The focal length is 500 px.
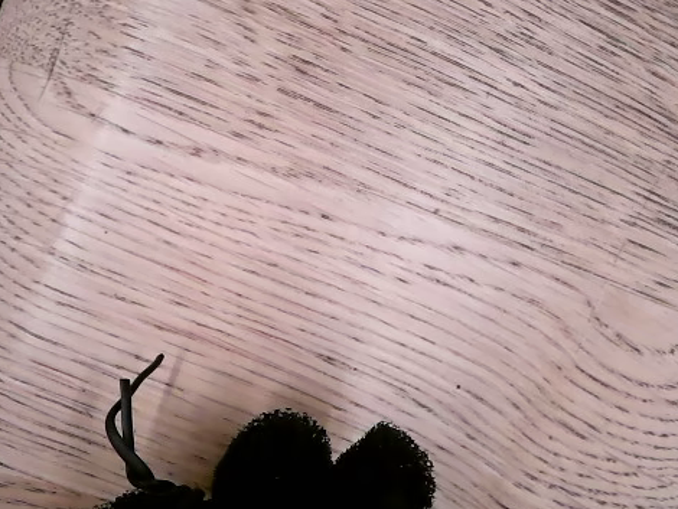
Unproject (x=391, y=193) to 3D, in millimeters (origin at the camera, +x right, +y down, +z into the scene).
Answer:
(11, -12, 104)

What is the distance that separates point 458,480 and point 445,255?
4.8cm

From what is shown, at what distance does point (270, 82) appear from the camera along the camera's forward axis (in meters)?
0.099

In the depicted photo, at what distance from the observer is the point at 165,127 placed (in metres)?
0.095

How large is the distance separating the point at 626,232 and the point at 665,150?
0.068 ft

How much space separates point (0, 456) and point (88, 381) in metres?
0.021

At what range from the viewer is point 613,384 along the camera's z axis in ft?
0.375

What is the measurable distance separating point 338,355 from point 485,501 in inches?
1.79

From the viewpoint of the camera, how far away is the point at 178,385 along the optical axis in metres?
0.095

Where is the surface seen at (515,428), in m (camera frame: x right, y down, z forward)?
(0.038, 0.038, 0.109)

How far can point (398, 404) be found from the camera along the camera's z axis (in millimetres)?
104

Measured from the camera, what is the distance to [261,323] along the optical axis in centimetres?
9.8

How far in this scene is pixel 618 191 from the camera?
11.5 cm

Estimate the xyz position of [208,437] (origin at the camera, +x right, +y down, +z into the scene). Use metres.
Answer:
(-0.026, 0.036, 0.096)

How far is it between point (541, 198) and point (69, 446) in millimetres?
108

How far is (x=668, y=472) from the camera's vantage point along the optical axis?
0.118 metres

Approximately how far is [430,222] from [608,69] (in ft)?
0.172

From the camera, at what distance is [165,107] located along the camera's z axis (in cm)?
9.5
